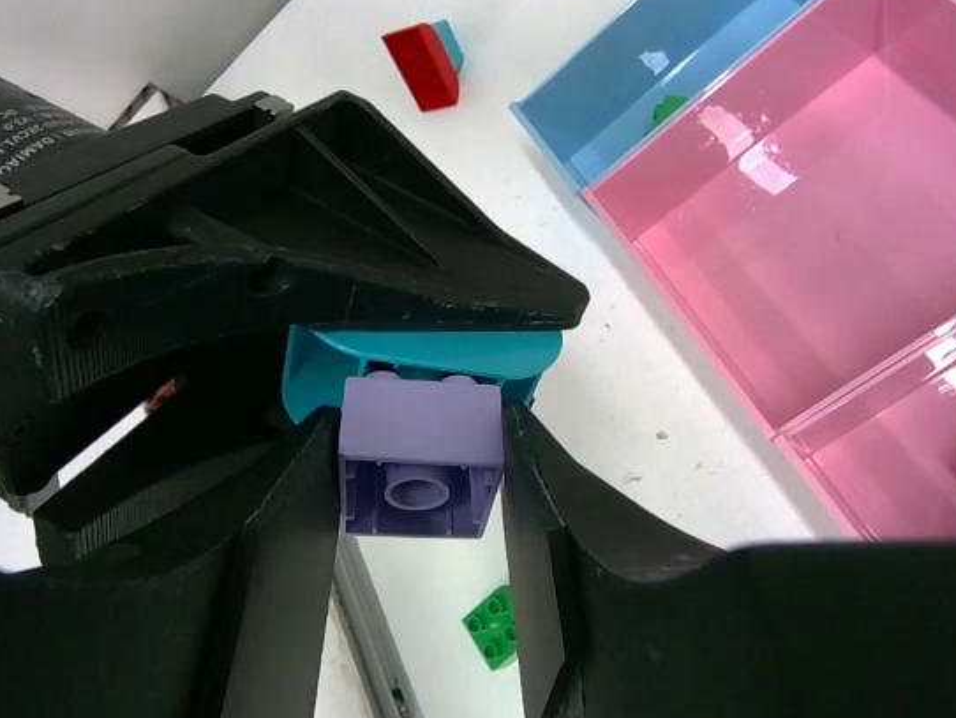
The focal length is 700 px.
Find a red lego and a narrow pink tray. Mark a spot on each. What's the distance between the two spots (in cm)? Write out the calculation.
Red lego: at (418, 53), depth: about 48.1 cm
Narrow pink tray: at (815, 216), depth: about 35.3 cm
Difference across the image: about 24.7 cm
Depth difference = 48.1 - 35.3 = 12.8 cm
Straight-line distance = sqrt(difference across the image^2 + depth difference^2) = sqrt(24.7^2 + 12.8^2) = 27.8 cm
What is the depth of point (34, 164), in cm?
13.0
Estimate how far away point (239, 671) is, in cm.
7.0
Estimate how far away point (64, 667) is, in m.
0.045
